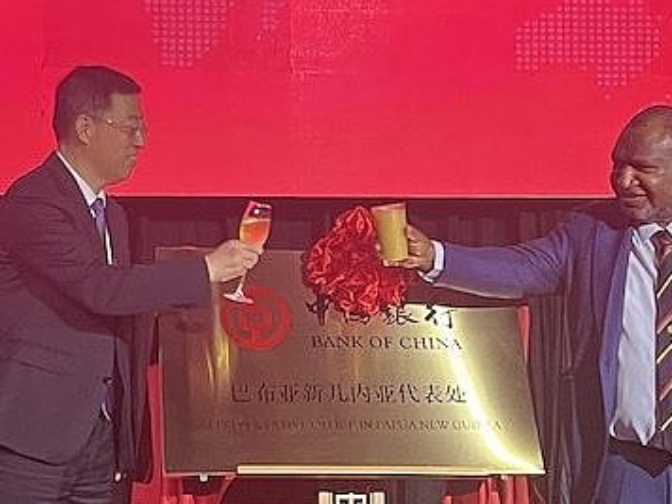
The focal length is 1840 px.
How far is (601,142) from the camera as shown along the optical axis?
5.13 m

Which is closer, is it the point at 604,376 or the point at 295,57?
the point at 604,376

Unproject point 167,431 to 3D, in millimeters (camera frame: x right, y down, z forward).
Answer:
(-351, 373, 3825)

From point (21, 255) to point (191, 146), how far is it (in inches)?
43.8

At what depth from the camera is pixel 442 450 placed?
3.88 meters

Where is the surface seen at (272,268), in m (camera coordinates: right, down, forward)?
(-0.14, 0.04, 4.03)

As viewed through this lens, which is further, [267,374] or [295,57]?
[295,57]

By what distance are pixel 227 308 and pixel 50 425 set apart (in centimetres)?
45

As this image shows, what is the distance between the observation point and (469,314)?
4079mm

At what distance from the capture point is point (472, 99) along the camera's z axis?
5.05 meters

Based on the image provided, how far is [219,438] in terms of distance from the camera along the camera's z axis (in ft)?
12.5

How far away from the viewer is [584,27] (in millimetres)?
5104

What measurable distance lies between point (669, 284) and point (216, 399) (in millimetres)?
1018

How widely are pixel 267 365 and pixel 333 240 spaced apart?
0.30m

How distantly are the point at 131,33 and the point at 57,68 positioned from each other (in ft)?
0.73

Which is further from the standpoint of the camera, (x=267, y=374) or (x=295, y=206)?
(x=295, y=206)

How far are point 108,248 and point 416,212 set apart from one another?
1549 mm

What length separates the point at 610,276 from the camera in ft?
13.3

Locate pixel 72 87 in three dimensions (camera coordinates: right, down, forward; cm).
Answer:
(-57, -36, 397)

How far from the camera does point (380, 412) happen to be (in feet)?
12.8

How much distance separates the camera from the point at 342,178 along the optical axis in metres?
5.00
